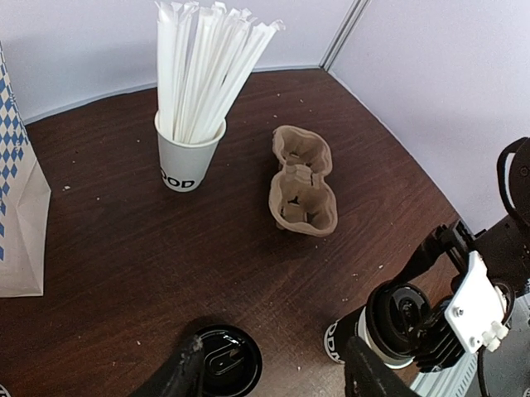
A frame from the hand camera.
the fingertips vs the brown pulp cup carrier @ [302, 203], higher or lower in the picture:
Lower.
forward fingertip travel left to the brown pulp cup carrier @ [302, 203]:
34.5 cm.
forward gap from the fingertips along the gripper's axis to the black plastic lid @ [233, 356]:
12.6 cm.
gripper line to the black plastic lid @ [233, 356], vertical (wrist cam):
18.6 cm down.
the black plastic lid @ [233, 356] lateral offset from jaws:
4.7 cm to the left.
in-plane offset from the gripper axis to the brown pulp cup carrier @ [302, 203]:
4.4 cm to the right, 9.2 cm down.
